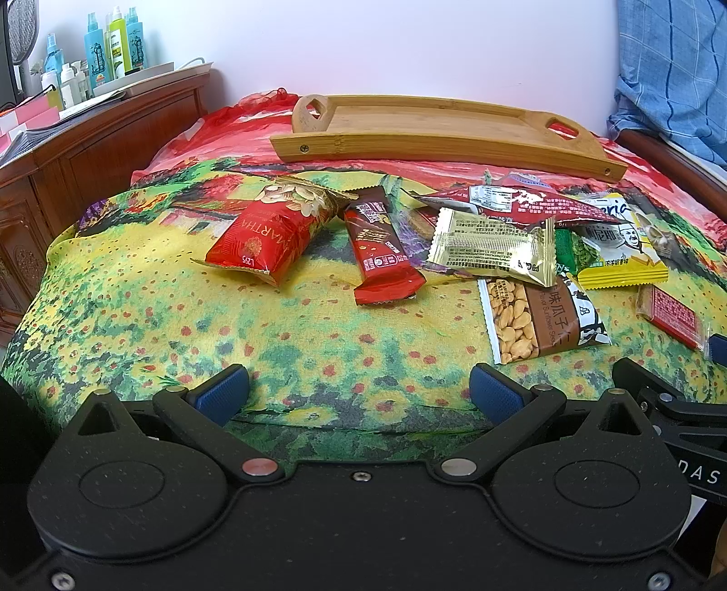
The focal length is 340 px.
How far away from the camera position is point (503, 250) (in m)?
0.176

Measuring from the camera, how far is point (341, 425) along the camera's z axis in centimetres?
13.3

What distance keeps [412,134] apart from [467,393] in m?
0.232

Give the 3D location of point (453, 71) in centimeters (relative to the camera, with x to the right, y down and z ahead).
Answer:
(19.9, -46.4, 60.7)

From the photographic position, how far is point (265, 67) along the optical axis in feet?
2.032

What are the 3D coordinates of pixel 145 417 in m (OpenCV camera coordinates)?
(-0.062, 0.038, 0.078)

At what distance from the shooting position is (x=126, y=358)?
152 mm

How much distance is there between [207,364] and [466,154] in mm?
274

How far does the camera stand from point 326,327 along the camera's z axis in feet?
0.544

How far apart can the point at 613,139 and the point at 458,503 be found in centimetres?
89.0

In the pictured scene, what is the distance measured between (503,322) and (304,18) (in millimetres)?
726

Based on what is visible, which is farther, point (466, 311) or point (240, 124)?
point (240, 124)

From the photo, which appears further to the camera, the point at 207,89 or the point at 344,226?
the point at 207,89

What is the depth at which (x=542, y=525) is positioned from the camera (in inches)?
1.56

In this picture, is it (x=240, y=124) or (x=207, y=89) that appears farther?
(x=207, y=89)

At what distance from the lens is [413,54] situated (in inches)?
23.32

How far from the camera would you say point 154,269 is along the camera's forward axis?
0.201 m

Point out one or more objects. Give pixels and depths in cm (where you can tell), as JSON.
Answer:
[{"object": "red-brown bar", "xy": [380, 254], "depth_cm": 17.8}, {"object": "red Martha bag", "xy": [273, 237], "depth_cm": 17.0}, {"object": "gold packet", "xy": [495, 248], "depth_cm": 18.0}, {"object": "sunflower-seed packet", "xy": [540, 319], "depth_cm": 15.7}, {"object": "wooden cabinet", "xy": [92, 153], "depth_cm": 31.1}, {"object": "empty bamboo tray", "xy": [436, 131]}]
